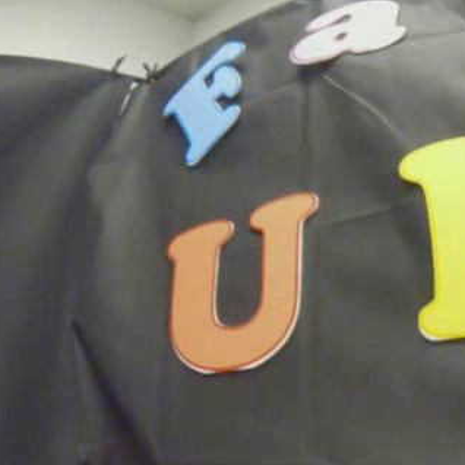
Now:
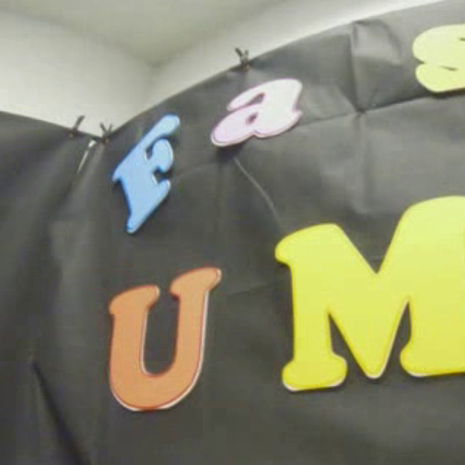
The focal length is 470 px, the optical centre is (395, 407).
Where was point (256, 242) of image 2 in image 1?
[368, 160]
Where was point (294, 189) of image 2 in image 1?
[414, 102]
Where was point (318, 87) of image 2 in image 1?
[419, 6]
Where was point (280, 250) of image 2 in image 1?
[405, 167]
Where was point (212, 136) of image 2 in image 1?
[291, 56]
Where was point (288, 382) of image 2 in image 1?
[427, 329]
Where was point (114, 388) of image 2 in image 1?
[178, 346]
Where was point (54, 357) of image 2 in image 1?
[98, 314]
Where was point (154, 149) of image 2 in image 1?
[215, 77]
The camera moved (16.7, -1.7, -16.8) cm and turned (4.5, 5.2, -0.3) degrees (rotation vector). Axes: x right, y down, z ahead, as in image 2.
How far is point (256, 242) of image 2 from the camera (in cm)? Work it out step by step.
In image 1: (368, 160)
Lens distortion: too large to triangulate
Depth by eye ≈ 80.7 cm
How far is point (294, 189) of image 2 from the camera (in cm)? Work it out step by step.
In image 1: (414, 102)
Lens distortion: too large to triangulate
Depth by eye ≈ 78.5 cm
